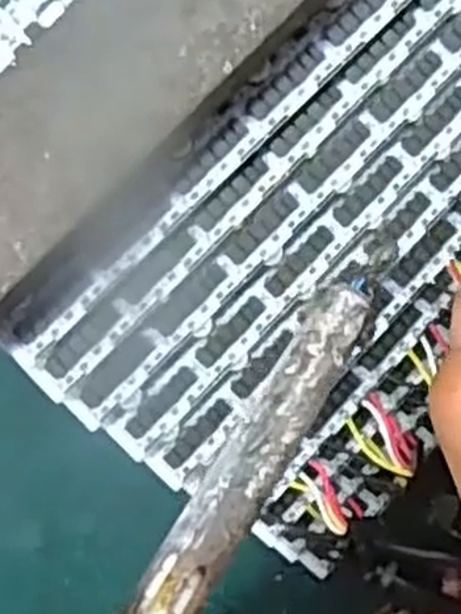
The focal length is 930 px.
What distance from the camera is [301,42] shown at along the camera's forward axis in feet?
0.68

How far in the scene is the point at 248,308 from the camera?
0.760 feet

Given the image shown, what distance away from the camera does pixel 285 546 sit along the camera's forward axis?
27.0 cm

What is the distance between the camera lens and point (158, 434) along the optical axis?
23.7 centimetres

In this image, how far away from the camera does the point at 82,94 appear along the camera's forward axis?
0.19 meters

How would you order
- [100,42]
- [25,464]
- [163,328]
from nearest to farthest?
[100,42] → [163,328] → [25,464]

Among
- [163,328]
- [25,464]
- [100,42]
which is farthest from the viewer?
[25,464]

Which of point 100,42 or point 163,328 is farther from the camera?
point 163,328

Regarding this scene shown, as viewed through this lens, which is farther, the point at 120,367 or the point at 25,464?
the point at 25,464

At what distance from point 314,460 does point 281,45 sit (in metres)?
0.11

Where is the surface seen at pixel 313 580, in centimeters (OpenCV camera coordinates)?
(2.5, 7.9, 28.1)

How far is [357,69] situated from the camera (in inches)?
8.31

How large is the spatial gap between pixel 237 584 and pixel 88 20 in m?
0.17

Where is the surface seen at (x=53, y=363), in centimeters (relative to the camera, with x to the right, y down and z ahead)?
(-4.1, 1.3, 22.1)

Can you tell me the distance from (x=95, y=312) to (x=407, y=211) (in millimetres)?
82

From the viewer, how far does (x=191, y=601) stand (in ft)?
0.56

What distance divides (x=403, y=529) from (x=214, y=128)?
135mm

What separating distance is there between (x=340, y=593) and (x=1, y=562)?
99mm

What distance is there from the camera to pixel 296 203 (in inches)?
8.75

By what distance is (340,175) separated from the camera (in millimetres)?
222

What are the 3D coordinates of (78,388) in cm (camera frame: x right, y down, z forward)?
(-3.6, 1.9, 22.6)
